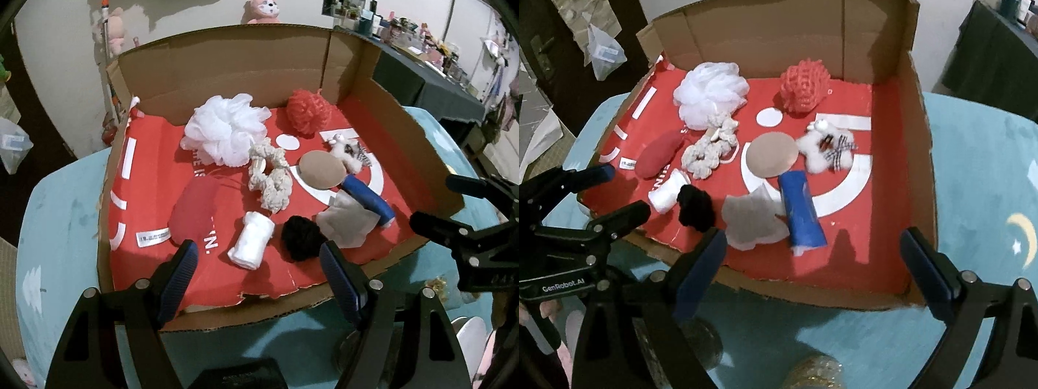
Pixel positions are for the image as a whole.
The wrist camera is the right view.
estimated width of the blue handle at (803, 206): 1.0 inches.
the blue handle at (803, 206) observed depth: 7.3 inches.
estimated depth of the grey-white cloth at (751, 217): 7.4 inches.
